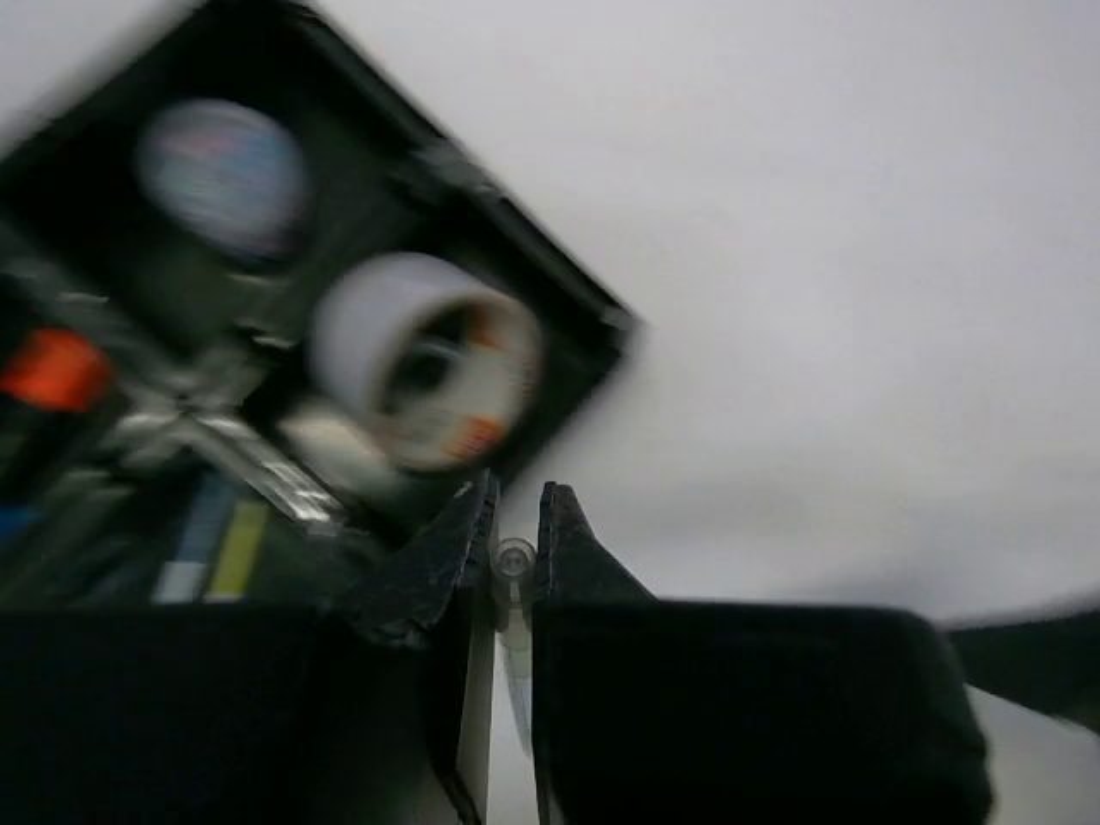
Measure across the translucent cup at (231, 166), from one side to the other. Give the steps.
Actual size ~ 6.0 cm
Opposite edges: (192, 230), (264, 115)
Size in the image = sqrt((264 - 192)**2 + (230 - 115)**2) = 136 px
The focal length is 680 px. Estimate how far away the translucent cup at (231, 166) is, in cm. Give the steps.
Depth = focal length * actual size / size in the image = 680 * 6.0 / 136 = 30.0 cm
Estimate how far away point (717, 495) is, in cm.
39.1
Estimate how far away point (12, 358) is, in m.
0.309
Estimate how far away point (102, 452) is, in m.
0.249
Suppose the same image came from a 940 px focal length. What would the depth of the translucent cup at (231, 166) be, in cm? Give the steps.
Depth = focal length * actual size / size in the image = 940 * 6.0 / 136 = 41.5 cm
